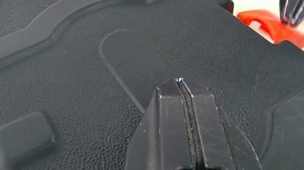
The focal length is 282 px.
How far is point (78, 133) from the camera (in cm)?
10.6
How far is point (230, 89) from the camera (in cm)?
11.6
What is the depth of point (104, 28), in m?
0.14
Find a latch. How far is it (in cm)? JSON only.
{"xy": [269, 23], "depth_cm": 14.9}
